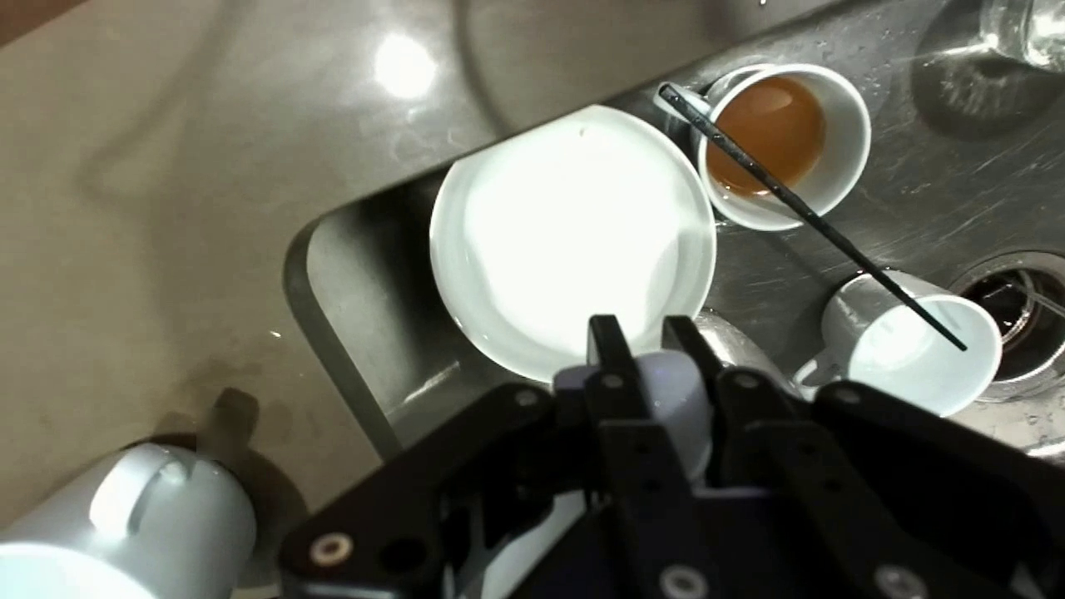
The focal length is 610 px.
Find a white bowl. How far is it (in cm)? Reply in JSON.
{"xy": [573, 231], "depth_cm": 38.6}
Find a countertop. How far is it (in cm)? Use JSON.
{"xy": [208, 208], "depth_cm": 23.0}
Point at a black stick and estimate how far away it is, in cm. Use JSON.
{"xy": [819, 224], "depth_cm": 33.1}
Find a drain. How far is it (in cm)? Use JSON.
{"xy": [1035, 349], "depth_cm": 43.8}
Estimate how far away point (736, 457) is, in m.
0.111
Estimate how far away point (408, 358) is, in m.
0.368
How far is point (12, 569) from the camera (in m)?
0.205
